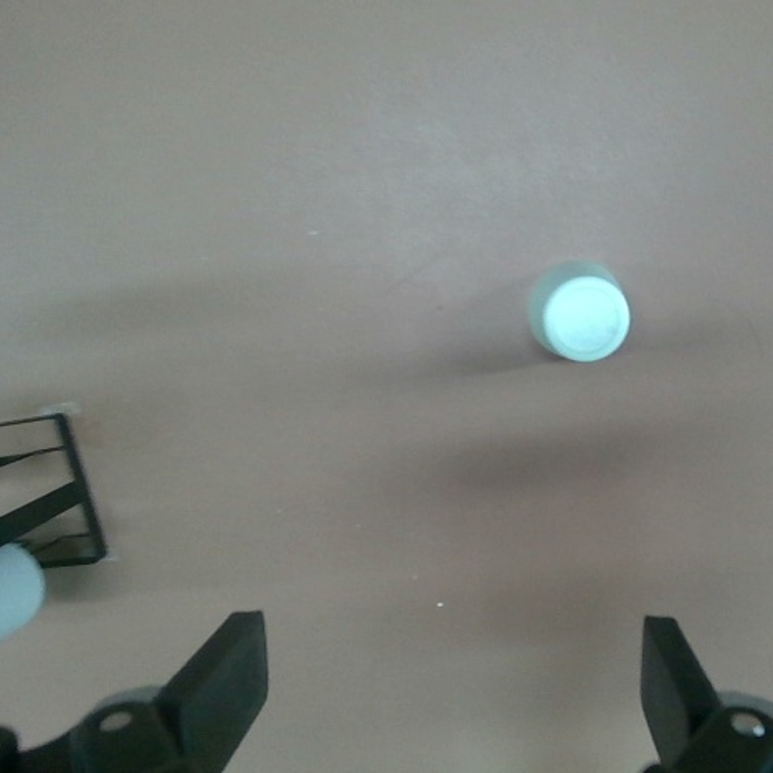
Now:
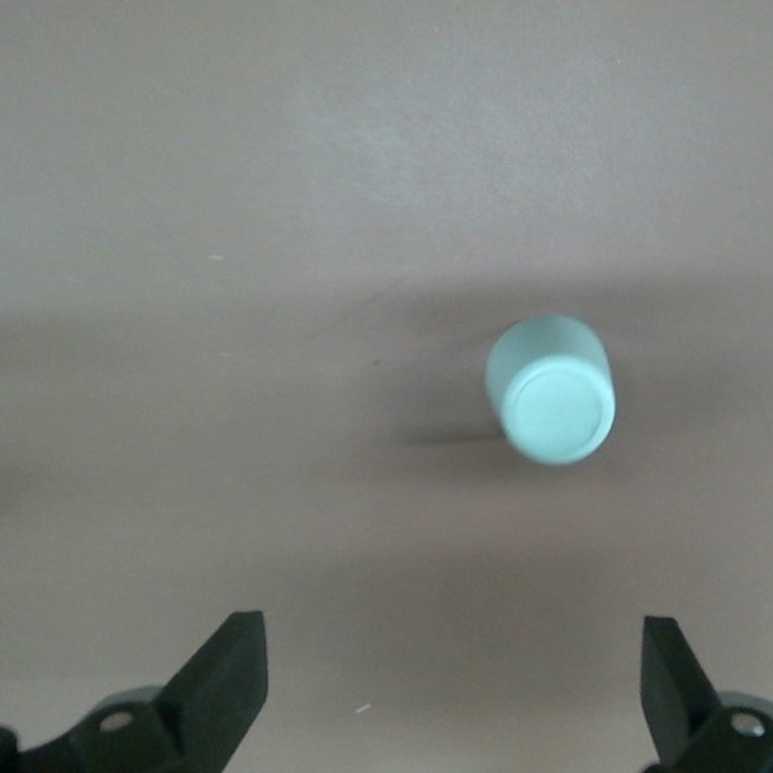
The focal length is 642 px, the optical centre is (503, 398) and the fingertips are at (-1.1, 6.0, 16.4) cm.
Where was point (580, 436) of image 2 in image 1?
[604, 337]
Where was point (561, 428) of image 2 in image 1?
[588, 329]
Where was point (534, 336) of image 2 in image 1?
[564, 271]
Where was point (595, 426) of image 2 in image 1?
[615, 330]
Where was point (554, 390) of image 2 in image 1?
[582, 300]
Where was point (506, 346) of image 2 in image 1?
[542, 283]
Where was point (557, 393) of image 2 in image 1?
[584, 303]
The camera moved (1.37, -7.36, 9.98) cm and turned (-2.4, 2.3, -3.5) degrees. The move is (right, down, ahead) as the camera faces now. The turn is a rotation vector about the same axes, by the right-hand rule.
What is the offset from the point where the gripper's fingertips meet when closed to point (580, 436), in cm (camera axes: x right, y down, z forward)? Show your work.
Match in image 1: (604, 337)
Lens distortion: small
Without the rotation = (604, 337) rotated by (2.4, -2.3, 3.5) degrees = (583, 316)
Shift in y = 316 - 436 = -120 px
Pixels from centre = 316 - 398 = -82 px
Depth = (focal length * move down - pixels from centre * move ahead) / shift = (642 * (-7.36) - (-82) * 9.98) / (-120) = (-4725.12 - (-818.36)) / (-120) = -3906.76 / (-120) = 32.6 cm
Right of the camera = (x - centre x) * depth / focal length = (580 - 503) * 32.6 / 642 = 3.9 cm
Down from the camera = (y - centre y) * depth / focal length = (436 - 398) * 32.6 / 642 = 1.9 cm
From the fingertips = (right, down, depth) - fingertips = (3.9, 1.9, 32.6) - (-1.1, 6.0, 16.4) = (5.0, -4.1, 16.2) cm
Between the fingers? no
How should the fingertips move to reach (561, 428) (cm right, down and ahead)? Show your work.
Match in image 1: (588, 329)
Lens distortion: small
Without the rotation = (588, 329) rotated by (2.4, -2.3, 3.5) degrees = (567, 307)
Shift in y = 307 - 428 = -121 px
Pixels from centre = 307 - 398 = -91 px
Depth = (focal length * move down - pixels from centre * move ahead) / shift = (642 * (-7.36) - (-91) * 9.98) / (-121) = (-4725.12 - (-908.18)) / (-121) = -3816.94 / (-121) = 31.5 cm
Right of the camera = (x - centre x) * depth / focal length = (561 - 503) * 31.5 / 642 = 2.8 cm
Down from the camera = (y - centre y) * depth / focal length = (428 - 398) * 31.5 / 642 = 1.5 cm
From the fingertips = (right, down, depth) - fingertips = (2.8, 1.5, 31.5) - (-1.1, 6.0, 16.4) = (3.9, -4.5, 15.1) cm
Between the fingers? no
